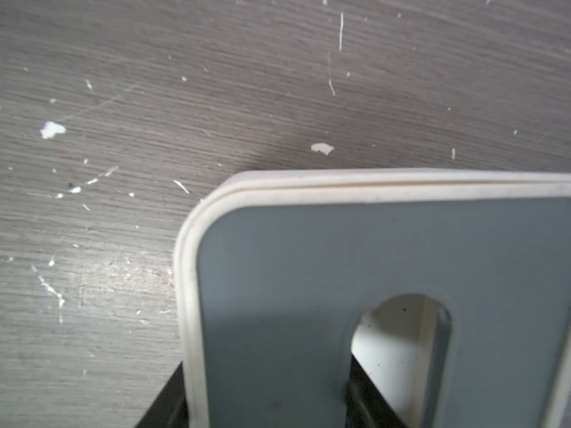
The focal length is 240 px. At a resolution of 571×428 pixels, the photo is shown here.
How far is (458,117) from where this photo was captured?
0.456ft

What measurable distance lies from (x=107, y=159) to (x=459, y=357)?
0.529ft

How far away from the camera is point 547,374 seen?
8.0cm

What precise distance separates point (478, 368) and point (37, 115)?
0.658ft

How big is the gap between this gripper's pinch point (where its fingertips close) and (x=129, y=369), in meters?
0.097

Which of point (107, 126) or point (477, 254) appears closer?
point (477, 254)

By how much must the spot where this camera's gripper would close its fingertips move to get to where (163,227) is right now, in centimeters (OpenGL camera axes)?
(-6.1, 4.5, -2.9)

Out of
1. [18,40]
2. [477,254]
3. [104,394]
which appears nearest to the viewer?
[477,254]

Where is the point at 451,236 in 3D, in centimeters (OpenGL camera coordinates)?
(4.4, -0.6, -6.6)

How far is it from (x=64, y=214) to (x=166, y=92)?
0.077m

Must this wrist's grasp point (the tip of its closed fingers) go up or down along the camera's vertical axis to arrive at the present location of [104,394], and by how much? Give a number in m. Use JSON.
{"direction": "down", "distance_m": 0.044}

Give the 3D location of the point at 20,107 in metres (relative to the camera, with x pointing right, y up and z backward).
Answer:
(-0.125, 0.047, -0.108)

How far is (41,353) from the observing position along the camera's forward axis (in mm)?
123

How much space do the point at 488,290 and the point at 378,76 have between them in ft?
0.350

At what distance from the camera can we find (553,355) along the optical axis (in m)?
0.079

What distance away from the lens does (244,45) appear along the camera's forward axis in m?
0.119

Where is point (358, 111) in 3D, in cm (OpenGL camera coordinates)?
(3.8, 5.1, -13.1)

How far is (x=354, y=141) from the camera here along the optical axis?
0.133m

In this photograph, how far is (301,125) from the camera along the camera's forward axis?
12.7cm

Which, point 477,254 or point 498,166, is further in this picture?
point 498,166

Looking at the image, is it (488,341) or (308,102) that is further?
(308,102)

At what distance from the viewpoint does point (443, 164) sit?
0.464 feet

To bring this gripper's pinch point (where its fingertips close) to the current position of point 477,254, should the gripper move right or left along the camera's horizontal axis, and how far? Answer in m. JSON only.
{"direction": "right", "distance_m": 0.056}

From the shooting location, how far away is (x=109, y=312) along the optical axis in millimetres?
125

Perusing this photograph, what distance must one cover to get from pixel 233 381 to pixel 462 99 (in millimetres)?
169

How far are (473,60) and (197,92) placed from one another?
5.88 inches

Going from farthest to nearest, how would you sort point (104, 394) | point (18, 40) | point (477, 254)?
point (104, 394), point (18, 40), point (477, 254)
